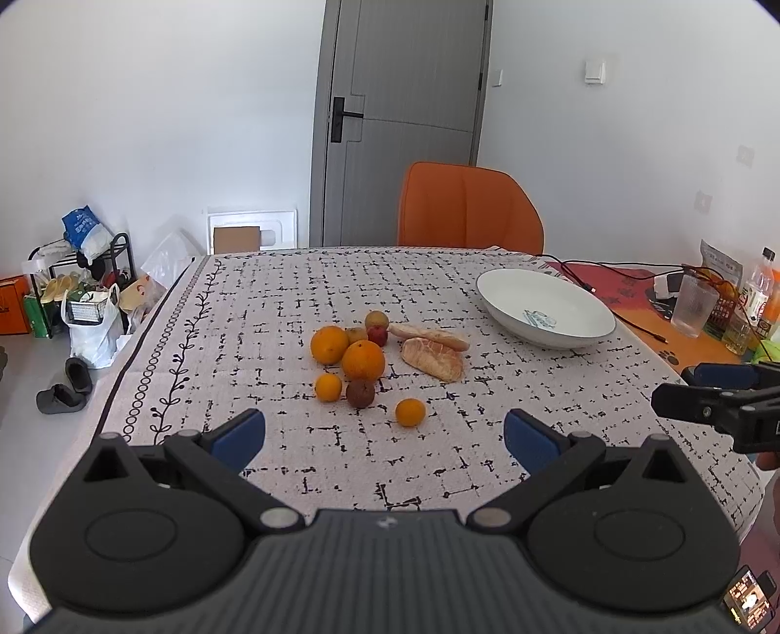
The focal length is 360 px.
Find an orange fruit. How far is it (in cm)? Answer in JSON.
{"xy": [361, 362], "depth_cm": 32.9}
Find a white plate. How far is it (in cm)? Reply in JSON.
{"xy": [548, 311], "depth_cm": 50.5}
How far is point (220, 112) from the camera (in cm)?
139.7
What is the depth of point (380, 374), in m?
0.339
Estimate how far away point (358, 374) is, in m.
0.330
